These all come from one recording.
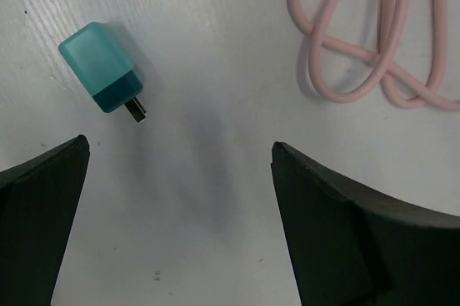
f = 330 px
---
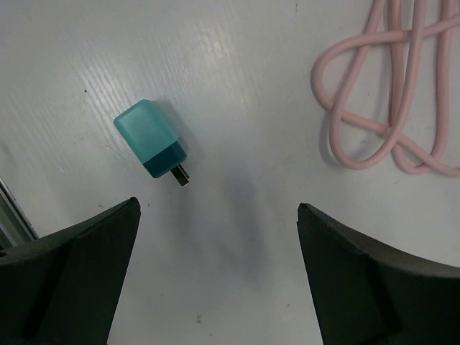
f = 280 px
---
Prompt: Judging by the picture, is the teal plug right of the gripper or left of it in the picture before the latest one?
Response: left

